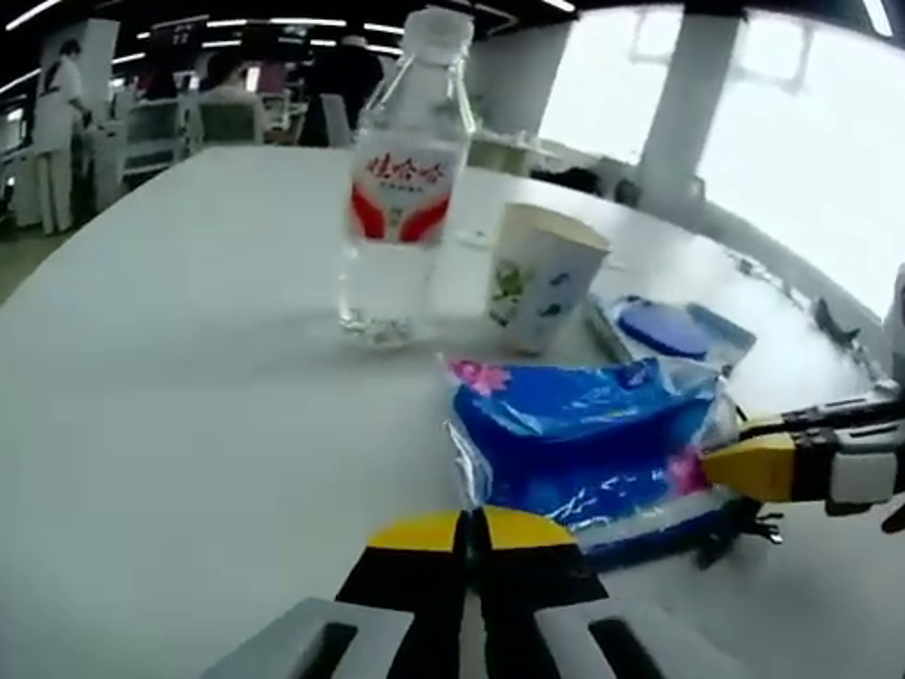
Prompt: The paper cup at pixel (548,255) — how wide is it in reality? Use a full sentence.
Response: To grasp the paper cup at pixel (548,255), the gripper must open about 59 mm.

